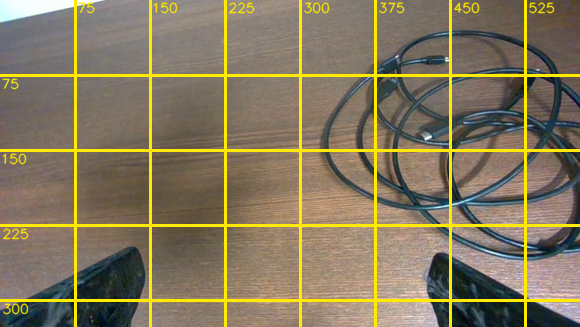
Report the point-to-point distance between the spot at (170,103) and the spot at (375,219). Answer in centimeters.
34.2 cm
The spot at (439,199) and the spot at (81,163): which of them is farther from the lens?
the spot at (81,163)
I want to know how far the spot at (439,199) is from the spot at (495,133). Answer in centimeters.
10.5 cm
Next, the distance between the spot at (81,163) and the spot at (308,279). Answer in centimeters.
36.9 cm
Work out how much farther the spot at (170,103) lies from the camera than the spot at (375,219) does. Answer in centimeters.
13.3 cm
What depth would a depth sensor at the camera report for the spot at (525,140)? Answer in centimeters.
32.7 cm
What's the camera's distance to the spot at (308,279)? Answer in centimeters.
30.5 cm
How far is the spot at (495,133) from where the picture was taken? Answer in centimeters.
33.3 cm
